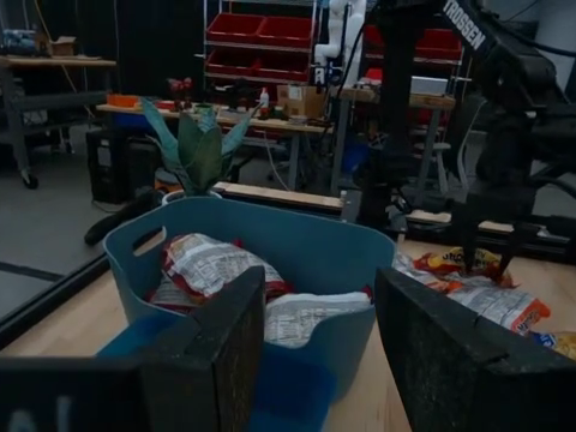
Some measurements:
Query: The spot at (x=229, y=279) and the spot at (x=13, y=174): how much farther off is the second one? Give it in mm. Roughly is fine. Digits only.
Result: 2933
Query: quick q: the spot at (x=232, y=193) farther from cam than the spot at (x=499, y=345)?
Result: yes
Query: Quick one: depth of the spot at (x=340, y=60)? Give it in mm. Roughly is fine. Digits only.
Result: 2434
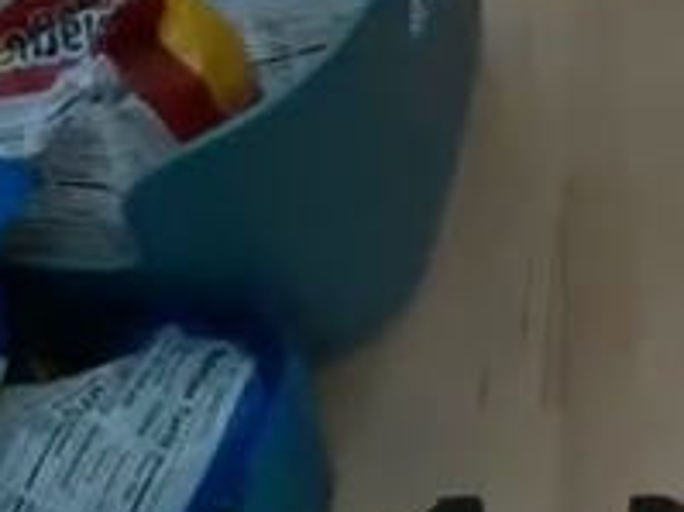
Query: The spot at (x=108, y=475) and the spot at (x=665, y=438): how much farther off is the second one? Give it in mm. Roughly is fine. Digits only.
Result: 39
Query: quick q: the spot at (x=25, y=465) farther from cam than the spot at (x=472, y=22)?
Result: no
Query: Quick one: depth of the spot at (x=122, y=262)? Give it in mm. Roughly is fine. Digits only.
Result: 250
